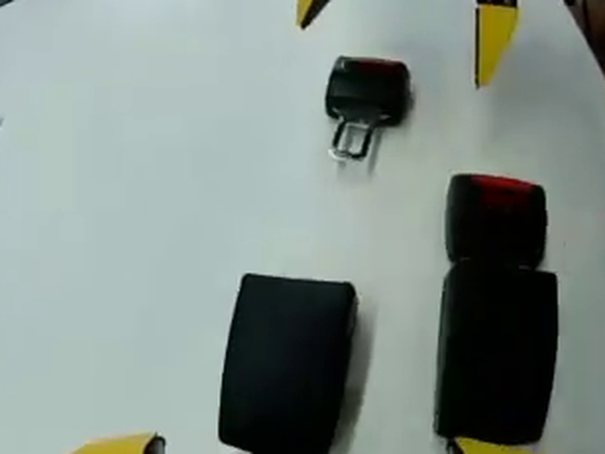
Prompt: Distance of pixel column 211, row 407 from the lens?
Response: Pixel column 211, row 407 appears at a camera distance of 17.5 cm.

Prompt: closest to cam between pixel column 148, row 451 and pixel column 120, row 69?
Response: Measured from the camera, the closer of pixel column 148, row 451 and pixel column 120, row 69 is pixel column 148, row 451.

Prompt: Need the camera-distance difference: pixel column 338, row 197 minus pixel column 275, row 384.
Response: In this image, pixel column 338, row 197 is behind pixel column 275, row 384 by roughly 7.6 cm.

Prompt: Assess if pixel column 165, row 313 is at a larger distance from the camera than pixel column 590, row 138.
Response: No

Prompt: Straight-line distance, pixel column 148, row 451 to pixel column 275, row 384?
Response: Measured point to point, pixel column 148, row 451 and pixel column 275, row 384 are 6.9 cm apart.

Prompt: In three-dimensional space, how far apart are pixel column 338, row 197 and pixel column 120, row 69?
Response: Measured in 3D, the distance from pixel column 338, row 197 to pixel column 120, row 69 is 24.9 cm.

